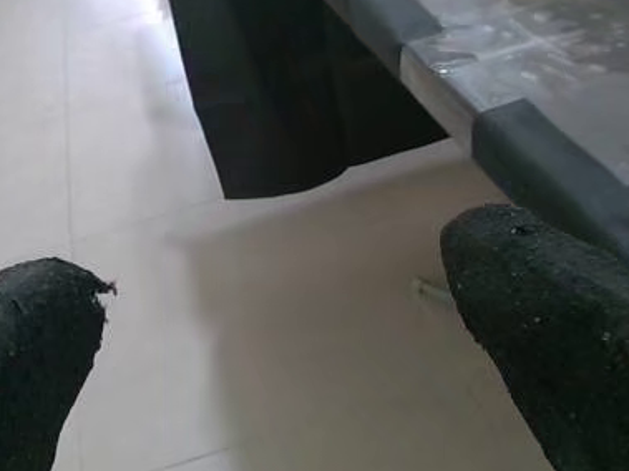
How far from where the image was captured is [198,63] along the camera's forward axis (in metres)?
0.922

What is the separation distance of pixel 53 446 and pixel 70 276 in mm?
22

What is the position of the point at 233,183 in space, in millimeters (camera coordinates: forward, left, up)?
(1093, 130, 83)

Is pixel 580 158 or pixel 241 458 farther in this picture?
pixel 241 458

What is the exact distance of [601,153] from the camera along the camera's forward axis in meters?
0.196

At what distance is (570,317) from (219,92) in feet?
2.994

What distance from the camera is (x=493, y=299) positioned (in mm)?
92

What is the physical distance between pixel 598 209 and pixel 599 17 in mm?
103

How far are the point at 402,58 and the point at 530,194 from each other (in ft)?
0.297

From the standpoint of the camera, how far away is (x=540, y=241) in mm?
87

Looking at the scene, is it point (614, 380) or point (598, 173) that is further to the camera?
point (598, 173)

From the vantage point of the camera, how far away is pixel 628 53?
9.10 inches

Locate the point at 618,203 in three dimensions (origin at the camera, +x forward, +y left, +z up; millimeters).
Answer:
(183, -77, 8)

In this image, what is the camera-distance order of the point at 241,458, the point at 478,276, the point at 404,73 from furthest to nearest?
the point at 241,458, the point at 404,73, the point at 478,276

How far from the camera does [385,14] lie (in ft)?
0.938

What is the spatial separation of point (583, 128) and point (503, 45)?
2.27 inches

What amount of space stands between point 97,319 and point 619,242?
0.129m

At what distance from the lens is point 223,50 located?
2.944ft

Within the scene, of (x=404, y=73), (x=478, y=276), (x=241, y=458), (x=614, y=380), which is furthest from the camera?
(x=241, y=458)

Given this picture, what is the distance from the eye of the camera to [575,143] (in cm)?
20.2

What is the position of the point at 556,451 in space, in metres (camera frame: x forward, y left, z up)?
(0.083, -0.028, -0.025)

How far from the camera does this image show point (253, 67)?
2.980ft

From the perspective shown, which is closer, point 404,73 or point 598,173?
point 598,173
